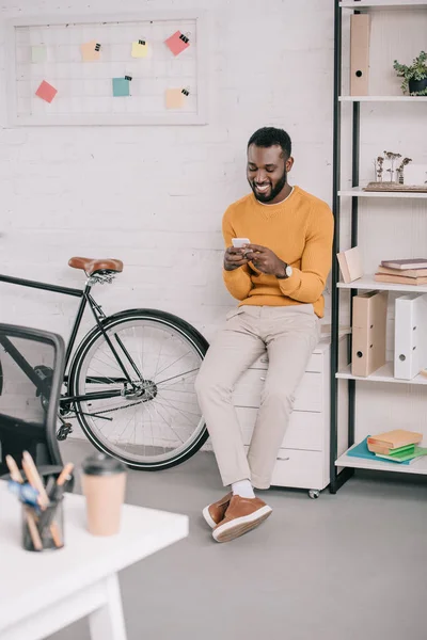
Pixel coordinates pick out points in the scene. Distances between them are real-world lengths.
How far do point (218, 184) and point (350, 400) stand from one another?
1.08m

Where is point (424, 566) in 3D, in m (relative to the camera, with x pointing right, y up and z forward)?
(0.67, -0.79, 3.02)

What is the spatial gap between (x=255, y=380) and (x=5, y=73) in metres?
1.85

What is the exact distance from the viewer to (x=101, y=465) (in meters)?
1.53

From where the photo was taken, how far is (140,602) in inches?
110

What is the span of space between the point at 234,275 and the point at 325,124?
76 cm

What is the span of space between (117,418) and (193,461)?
1.45ft

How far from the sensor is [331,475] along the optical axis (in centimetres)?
370

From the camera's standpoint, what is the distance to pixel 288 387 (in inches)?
136

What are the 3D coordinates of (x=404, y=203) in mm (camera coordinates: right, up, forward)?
(763, 468, 3807)

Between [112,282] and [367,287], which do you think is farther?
[112,282]

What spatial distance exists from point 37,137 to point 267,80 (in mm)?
1102

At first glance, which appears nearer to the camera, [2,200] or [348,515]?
[348,515]

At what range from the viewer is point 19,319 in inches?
176

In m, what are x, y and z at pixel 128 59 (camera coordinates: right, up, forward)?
(-0.36, 1.12, 4.09)

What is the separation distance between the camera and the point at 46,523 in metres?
1.50

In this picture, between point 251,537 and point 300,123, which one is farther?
point 300,123

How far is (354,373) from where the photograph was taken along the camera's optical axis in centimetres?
367

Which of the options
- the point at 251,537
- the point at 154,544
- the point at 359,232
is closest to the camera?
the point at 154,544

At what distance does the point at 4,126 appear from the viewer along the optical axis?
4340 millimetres

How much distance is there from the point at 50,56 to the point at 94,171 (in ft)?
1.78

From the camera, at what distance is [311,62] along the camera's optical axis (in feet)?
12.6

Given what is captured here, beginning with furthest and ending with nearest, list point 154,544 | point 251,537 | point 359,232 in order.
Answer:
point 359,232 → point 251,537 → point 154,544
